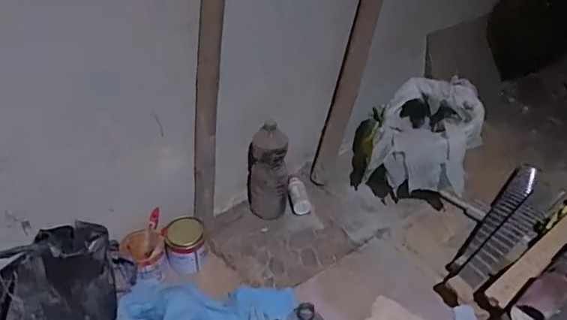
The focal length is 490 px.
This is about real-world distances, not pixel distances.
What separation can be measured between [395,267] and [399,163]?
0.277 meters

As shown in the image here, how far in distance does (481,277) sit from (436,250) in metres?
0.159

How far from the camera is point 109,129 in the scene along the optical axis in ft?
3.574

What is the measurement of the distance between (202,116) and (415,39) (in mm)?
794

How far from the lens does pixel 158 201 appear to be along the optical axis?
123.7 centimetres

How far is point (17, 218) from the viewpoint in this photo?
1.060 metres

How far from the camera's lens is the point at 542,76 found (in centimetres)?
180.2

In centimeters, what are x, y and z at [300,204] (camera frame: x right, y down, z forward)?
(4.9, 13.0, 144.1)

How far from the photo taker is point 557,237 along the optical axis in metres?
1.270

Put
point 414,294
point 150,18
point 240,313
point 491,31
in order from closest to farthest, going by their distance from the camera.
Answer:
1. point 150,18
2. point 240,313
3. point 414,294
4. point 491,31

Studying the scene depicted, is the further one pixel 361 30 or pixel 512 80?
pixel 512 80

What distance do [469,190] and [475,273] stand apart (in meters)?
0.532

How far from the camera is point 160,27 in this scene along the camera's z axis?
985mm

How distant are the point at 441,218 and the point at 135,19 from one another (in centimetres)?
100.2

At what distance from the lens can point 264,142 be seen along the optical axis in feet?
4.198

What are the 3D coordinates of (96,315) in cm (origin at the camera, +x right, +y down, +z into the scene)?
(-41.5, 34.5, 109.6)

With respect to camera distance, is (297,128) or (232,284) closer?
(232,284)

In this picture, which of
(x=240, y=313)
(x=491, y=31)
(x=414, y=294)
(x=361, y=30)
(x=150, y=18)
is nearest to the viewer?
(x=150, y=18)

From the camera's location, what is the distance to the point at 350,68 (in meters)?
1.427

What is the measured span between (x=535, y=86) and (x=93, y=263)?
1624 mm

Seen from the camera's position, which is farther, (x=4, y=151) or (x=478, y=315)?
(x=478, y=315)

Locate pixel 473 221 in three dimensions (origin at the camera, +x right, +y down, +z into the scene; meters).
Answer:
(0.557, 0.179, 1.446)

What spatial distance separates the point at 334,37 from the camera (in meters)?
1.338
